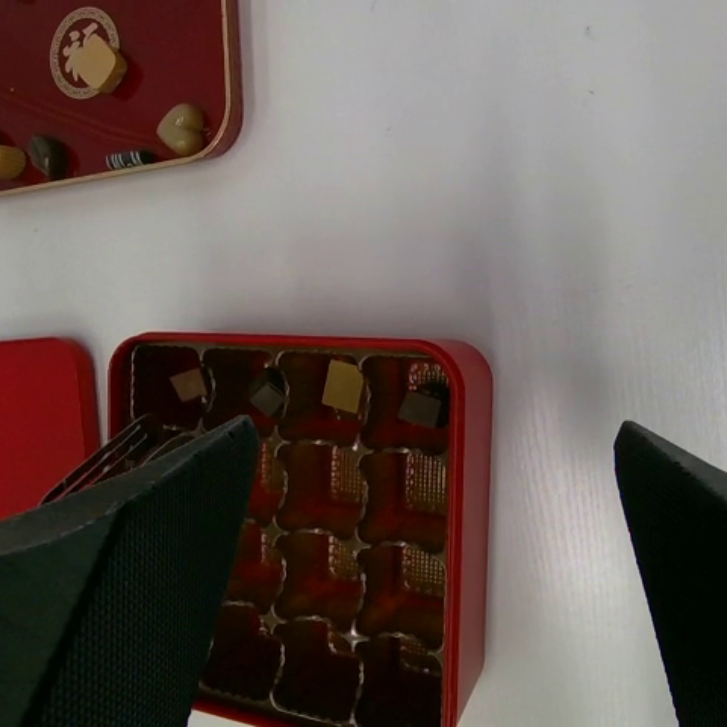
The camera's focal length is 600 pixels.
What side-to-side motion aligns the claw with the tan square @ (346, 382)?
Answer: 4.6 centimetres to the left
Along the gripper's forward direction, how far do the fingertips have left to the tan square @ (346, 382)?
Answer: 9.9 centimetres
Am I to the right of the red tray @ (177, 44), meaning I should slide left? (yes/no)
Answer: Yes
How far does the hand have to reach forward to get level with the red tray @ (177, 44)?
Answer: 27.8 centimetres
